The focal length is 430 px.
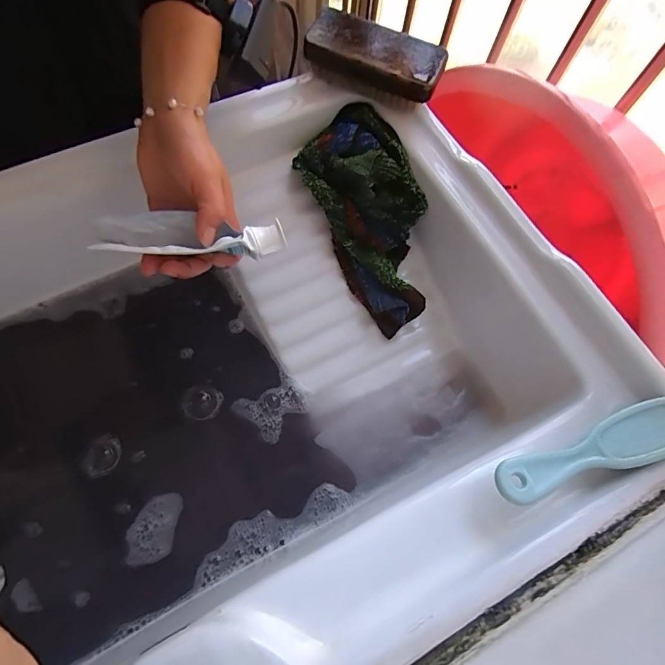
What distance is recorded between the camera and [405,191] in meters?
0.46

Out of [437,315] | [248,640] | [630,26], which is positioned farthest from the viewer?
[630,26]

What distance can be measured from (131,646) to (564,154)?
0.79 meters

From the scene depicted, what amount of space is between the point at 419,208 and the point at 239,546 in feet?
1.25

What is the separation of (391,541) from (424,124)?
1.312 feet

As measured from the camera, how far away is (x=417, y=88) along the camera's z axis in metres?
0.43

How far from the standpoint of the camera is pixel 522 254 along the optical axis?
0.40 metres

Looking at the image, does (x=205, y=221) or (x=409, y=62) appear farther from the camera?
(x=409, y=62)

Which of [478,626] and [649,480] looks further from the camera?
[649,480]

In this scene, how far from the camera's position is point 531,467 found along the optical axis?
0.29m

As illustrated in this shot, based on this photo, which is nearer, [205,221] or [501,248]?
[205,221]

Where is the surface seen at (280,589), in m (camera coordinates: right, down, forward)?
(-0.034, 0.167, 0.279)

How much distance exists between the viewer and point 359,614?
269 mm

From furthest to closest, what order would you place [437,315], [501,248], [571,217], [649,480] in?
[571,217], [437,315], [501,248], [649,480]

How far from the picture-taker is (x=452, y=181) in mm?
435

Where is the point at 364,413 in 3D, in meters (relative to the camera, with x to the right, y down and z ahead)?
(0.034, 0.086, 0.457)

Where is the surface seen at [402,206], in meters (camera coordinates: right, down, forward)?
(0.077, -0.138, 0.469)

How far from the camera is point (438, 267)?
0.48 metres

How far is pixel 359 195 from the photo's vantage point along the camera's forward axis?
446 millimetres

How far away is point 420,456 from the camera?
44.3 centimetres

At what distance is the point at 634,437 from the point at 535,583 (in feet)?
0.42

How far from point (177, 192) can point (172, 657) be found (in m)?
0.31

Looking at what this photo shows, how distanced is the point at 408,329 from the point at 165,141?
0.994 feet
